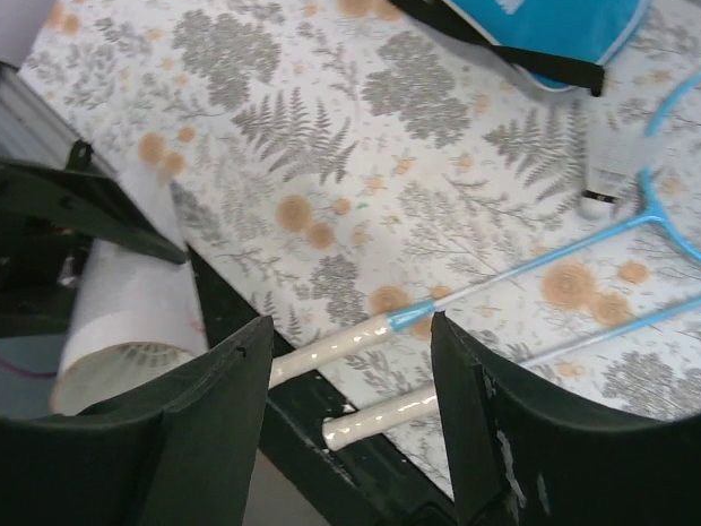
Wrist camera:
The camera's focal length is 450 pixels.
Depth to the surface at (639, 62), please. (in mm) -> Around 390 millimeters
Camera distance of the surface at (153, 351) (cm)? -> Around 22.5 centimeters
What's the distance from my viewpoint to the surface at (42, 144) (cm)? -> Around 61.7 centimeters
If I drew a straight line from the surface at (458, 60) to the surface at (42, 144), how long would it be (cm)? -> Around 56.4 centimeters
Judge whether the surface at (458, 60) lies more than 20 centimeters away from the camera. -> Yes
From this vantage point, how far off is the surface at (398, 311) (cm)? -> Around 44.6 centimeters
